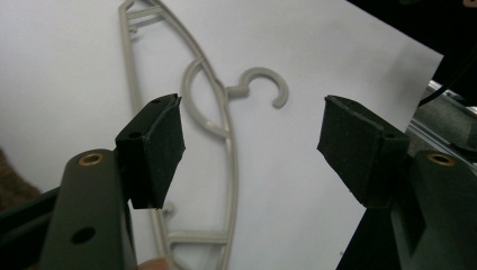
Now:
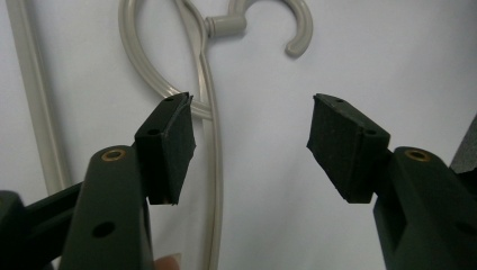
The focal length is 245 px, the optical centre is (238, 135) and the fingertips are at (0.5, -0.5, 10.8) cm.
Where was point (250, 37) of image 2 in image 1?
[251, 98]
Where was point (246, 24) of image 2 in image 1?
[249, 90]
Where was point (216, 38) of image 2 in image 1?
[232, 98]
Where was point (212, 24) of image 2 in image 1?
[230, 90]
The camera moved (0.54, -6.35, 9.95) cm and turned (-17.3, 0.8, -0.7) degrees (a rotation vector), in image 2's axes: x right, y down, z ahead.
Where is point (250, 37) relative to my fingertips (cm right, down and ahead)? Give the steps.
Same point in image 1: (251, 98)
Lens distortion: small
With the camera's turn undone = (251, 98) rotated by (17.3, -0.8, 0.7) degrees = (250, 16)
Disparity in y = 16 - 37 = -21 px
Pixels from centre = 16 - 135 = -119 px
Depth = (focal length · move down - pixels from centre · move ahead) / disparity = (245 · (-6.35) - (-119) · 9.95) / (-21) = (-1555.75 - (-1184.05)) / (-21) = -371.7 / (-21) = 17.7 cm
Right of the camera = (x - centre x) · depth / focal length = (250 - 238) · 17.7 / 245 = 0.9 cm
Down from the camera = (y - centre y) · depth / focal length = (37 - 135) · 17.7 / 245 = -7.1 cm
From the fingertips = (right, down, depth) - fingertips = (0.9, -7.1, 17.7) - (0.5, -0.5, 10.8) = (0.4, -6.6, 6.9) cm
Between the fingers? no
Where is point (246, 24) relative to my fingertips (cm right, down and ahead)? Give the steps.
Same point in image 1: (249, 90)
Lens distortion: small
With the camera's turn undone = (249, 90) rotated by (17.3, -0.8, 0.7) degrees = (248, 7)
Disparity in y = 7 - 24 = -17 px
Pixels from centre = 7 - 135 = -128 px
Depth = (focal length · move down - pixels from centre · move ahead) / disparity = (245 · (-6.35) - (-128) · 9.95) / (-17) = (-1555.75 - (-1273.6)) / (-17) = -282.15 / (-17) = 16.6 cm
Right of the camera = (x - centre x) · depth / focal length = (246 - 238) · 16.6 / 245 = 0.5 cm
Down from the camera = (y - centre y) · depth / focal length = (24 - 135) · 16.6 / 245 = -7.5 cm
From the fingertips = (right, down, depth) - fingertips = (0.5, -7.5, 16.6) - (0.5, -0.5, 10.8) = (0.0, -7.0, 5.8) cm
Between the fingers? no
